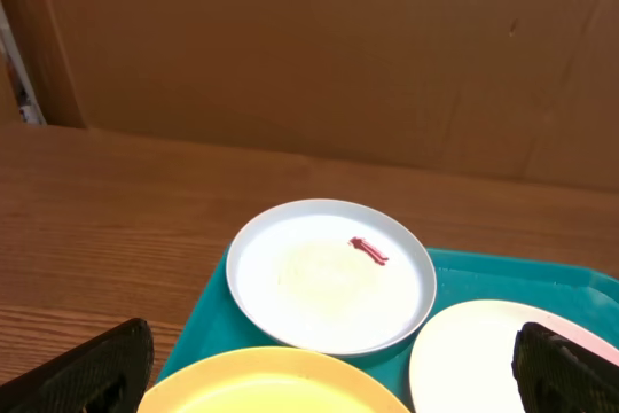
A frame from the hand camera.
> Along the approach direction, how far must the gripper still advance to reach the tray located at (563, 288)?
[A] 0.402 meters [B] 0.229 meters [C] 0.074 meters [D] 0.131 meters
B
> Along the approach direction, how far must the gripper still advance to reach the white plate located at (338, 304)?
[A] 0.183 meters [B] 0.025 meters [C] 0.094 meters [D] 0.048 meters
A
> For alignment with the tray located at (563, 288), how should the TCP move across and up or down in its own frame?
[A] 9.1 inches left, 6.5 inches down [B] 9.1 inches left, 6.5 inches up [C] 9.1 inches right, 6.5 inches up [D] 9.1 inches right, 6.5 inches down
D
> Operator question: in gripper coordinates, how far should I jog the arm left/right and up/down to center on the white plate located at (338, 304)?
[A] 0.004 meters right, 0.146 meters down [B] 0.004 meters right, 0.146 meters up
A
